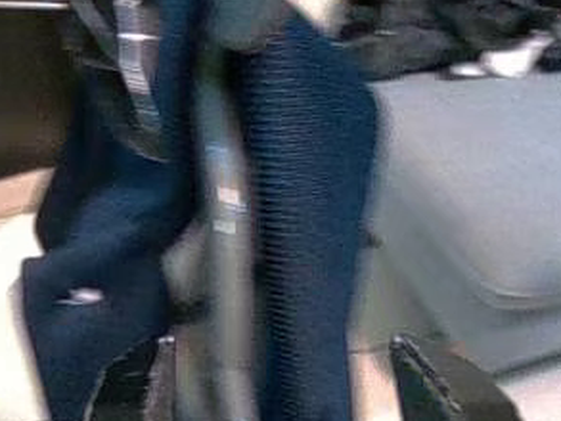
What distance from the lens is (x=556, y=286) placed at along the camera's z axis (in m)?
0.868

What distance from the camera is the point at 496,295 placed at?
2.834 feet

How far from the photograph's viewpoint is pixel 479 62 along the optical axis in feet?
3.529

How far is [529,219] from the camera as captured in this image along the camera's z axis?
35.36 inches

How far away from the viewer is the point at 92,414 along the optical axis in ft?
0.278

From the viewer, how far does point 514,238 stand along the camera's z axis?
0.885 meters

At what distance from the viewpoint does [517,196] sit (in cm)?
91.6

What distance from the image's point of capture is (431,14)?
1.052m

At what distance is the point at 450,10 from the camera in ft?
3.418
